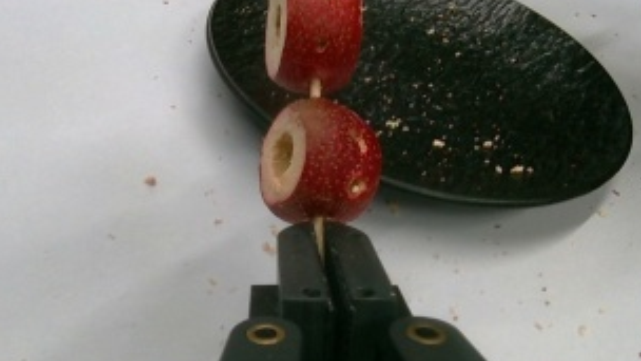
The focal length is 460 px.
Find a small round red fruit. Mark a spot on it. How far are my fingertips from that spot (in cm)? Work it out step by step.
Where the fingertips would meet: at (311, 265), depth ≈ 11.4 cm
Small round red fruit: at (319, 157), depth ≈ 8.4 cm
Ahead = object depth - fingertip depth = 8.4 - 11.4 = -3.0 cm
Right of the fingertips ≈ -0.1 cm
Down from the fingertips ≈ -2.2 cm
Distance = √(ahead² + right² + down²) = √((-3.0)² + (-0.1)² + (-2.2)²) = 3.7 cm
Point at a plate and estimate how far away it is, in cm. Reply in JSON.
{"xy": [490, 102], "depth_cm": 23.1}
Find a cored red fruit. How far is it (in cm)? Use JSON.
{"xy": [313, 20], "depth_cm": 9.0}
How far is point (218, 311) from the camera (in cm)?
14.9
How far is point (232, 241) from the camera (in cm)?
16.7
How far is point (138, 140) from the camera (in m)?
0.192
